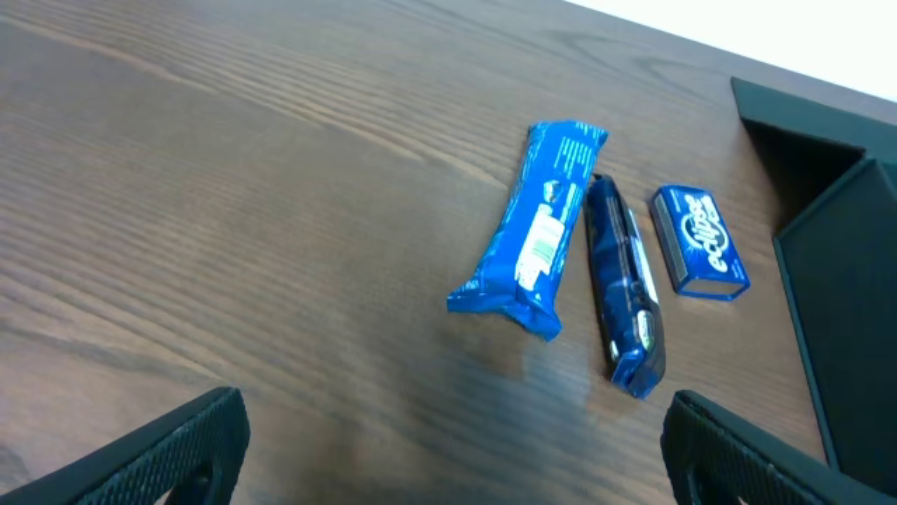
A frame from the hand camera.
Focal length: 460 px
(1) How distant is the small blue Eclipse box at 708,274 from the gripper fingertips, in centimeters? Roughly is fine. Reply in plain English.
Solution: About 23 centimetres from the small blue Eclipse box at 708,274.
(2) State the lateral offset of the blue packet at 512,285 with respect to the gripper tips. [centimeters] Roughly is fine. Reply in plain English.
Solution: About 3 centimetres right, I think.
(3) How far does the hand have to reach forward to get level with the blue packet at 512,285, in centimeters? Roughly is fine. Reply in plain English.
Solution: Around 12 centimetres forward.
